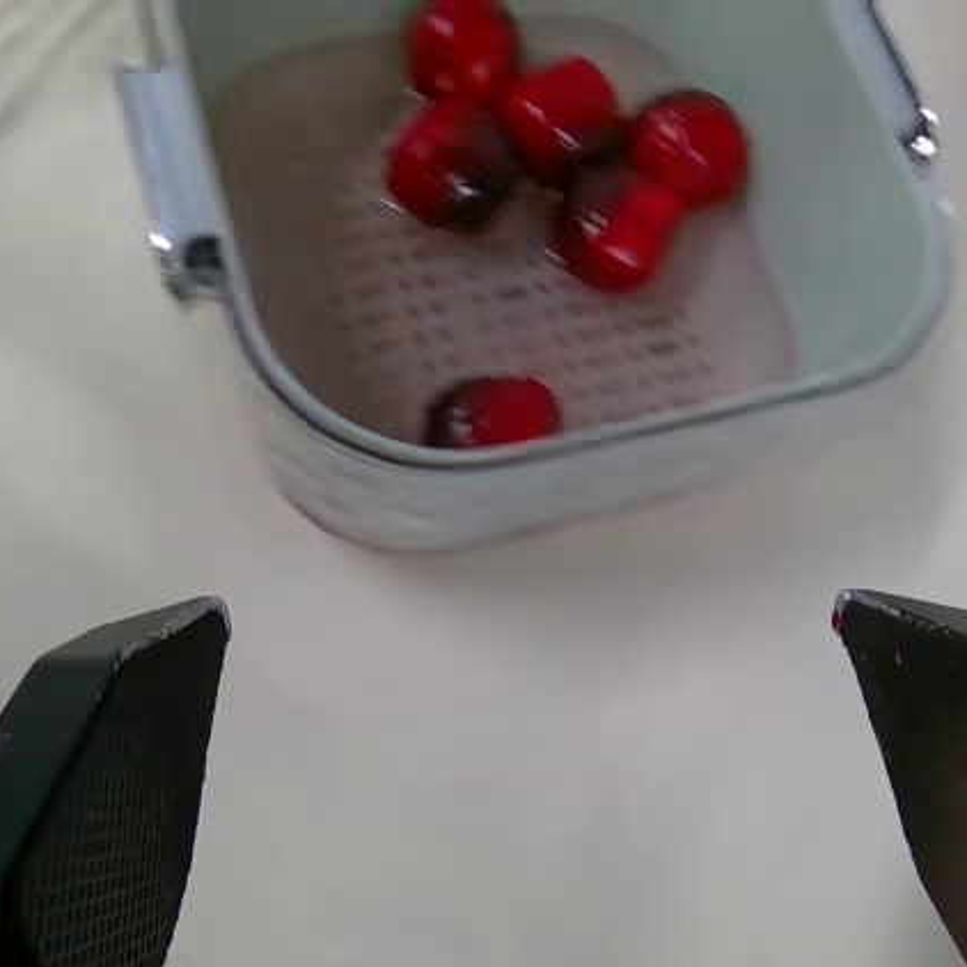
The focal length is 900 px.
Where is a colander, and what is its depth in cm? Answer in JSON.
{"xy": [798, 292], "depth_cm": 21.2}
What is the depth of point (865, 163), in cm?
19.1
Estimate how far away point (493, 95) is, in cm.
22.1
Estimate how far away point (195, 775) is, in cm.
8.8
